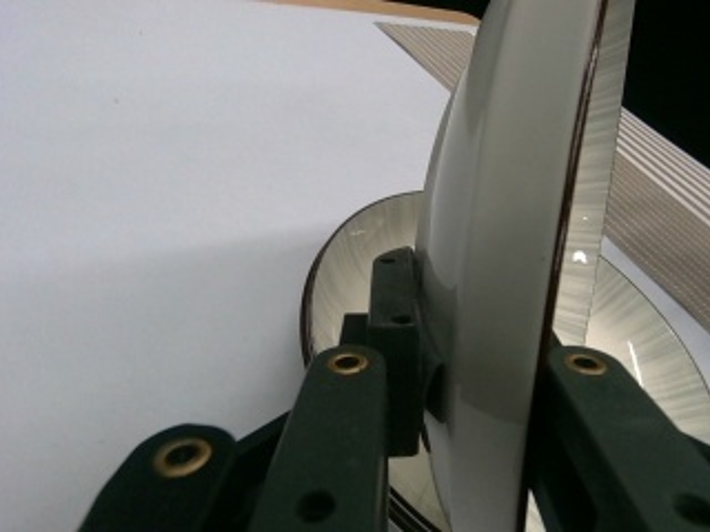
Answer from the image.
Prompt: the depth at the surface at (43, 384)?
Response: Approximately 16.6 cm

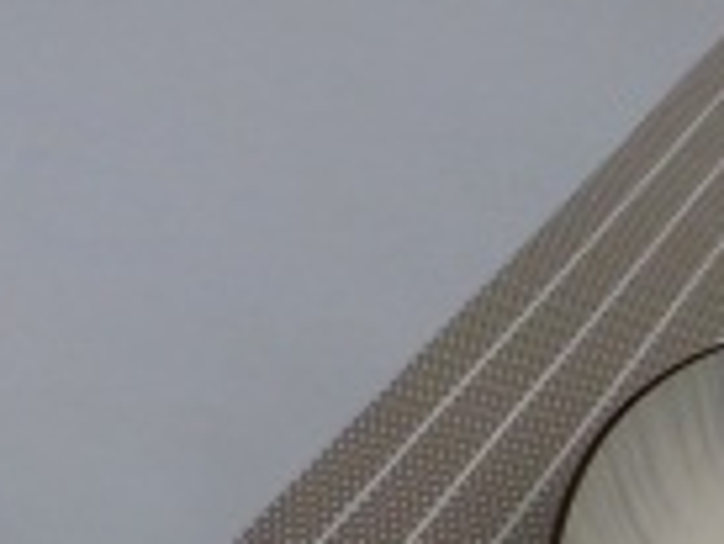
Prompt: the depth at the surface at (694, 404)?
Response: Approximately 25.1 cm

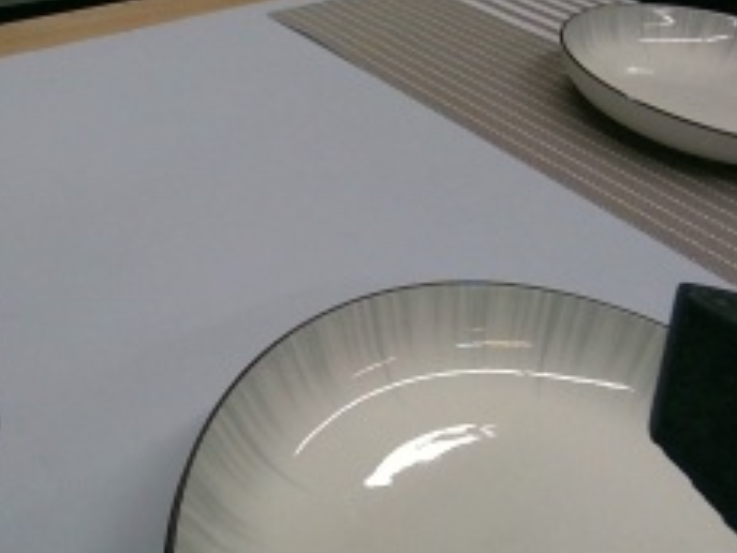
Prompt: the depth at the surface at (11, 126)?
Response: Approximately 33.1 cm

